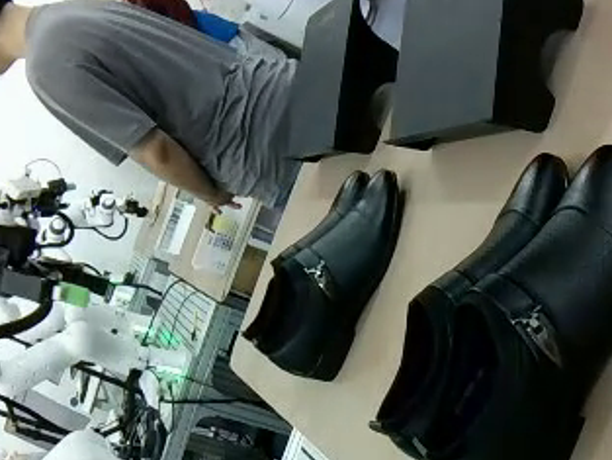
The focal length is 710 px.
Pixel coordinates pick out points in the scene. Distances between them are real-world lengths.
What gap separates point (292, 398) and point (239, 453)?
1381 mm

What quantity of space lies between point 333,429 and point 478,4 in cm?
49.5

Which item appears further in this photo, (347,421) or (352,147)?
(352,147)

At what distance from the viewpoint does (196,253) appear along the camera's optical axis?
206.5cm

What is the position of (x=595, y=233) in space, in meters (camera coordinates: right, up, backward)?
(0.198, 0.000, -0.460)

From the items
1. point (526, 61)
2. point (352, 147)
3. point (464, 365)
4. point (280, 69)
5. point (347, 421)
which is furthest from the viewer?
point (280, 69)

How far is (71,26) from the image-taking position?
4.512 ft

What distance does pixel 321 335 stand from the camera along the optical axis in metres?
0.821

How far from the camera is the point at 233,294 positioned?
1.830 metres

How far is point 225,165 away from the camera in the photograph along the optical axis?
5.070ft

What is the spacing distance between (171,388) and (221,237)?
0.499m

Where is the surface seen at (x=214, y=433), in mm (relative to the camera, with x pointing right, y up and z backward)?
(-303, -639, -2186)

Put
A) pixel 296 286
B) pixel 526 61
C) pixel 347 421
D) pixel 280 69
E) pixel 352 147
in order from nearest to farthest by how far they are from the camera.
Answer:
pixel 526 61, pixel 347 421, pixel 296 286, pixel 352 147, pixel 280 69

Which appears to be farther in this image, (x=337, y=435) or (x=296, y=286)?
(x=296, y=286)

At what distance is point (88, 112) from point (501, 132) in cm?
94.7

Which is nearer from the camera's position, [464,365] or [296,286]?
[464,365]

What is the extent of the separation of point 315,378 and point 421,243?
218 mm

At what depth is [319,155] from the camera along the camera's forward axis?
1.068 meters

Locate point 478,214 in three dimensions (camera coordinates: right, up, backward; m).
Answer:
(0.171, 0.017, -0.693)

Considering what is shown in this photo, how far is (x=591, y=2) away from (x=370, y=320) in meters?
0.432

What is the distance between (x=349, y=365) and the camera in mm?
826

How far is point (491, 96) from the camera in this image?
62.5 centimetres

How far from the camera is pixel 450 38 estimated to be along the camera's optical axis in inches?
27.83
